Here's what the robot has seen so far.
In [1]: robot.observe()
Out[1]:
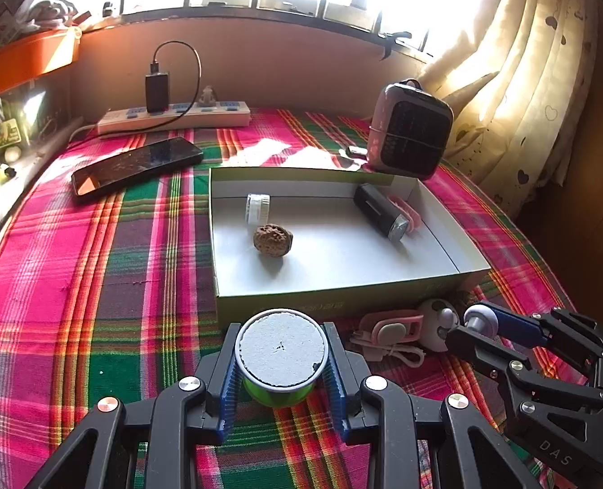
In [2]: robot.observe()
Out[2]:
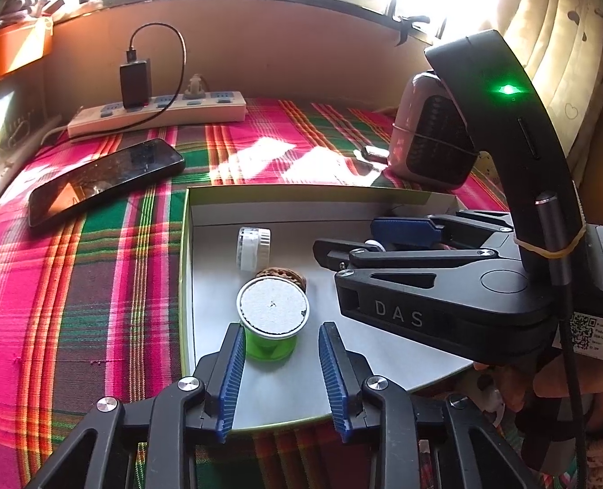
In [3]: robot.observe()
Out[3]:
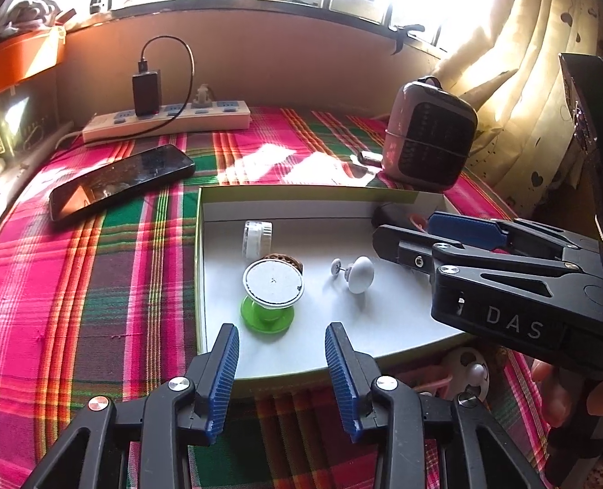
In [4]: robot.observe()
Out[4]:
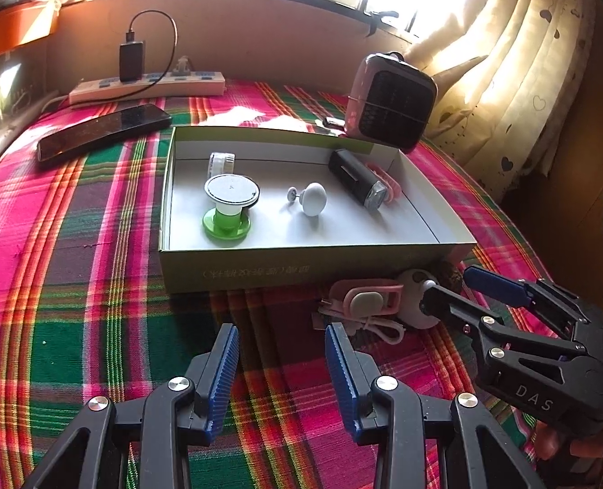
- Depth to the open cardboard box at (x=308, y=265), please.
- 15.5 cm
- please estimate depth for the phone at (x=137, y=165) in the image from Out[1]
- 26.6 cm
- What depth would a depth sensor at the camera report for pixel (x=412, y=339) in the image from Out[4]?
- 16.7 cm
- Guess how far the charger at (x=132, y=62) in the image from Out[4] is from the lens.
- 29.4 cm
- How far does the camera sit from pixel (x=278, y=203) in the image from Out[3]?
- 22.5 cm
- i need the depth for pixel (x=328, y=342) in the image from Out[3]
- 11.2 cm
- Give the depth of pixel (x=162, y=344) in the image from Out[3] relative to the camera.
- 14.2 cm
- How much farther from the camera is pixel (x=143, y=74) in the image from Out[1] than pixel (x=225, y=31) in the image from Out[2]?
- 5.6 cm
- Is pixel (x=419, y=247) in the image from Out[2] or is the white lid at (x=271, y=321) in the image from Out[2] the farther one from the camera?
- Pixel (x=419, y=247) in the image from Out[2]
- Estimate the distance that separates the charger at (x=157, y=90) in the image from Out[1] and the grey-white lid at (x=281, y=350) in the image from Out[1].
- 43.8 cm
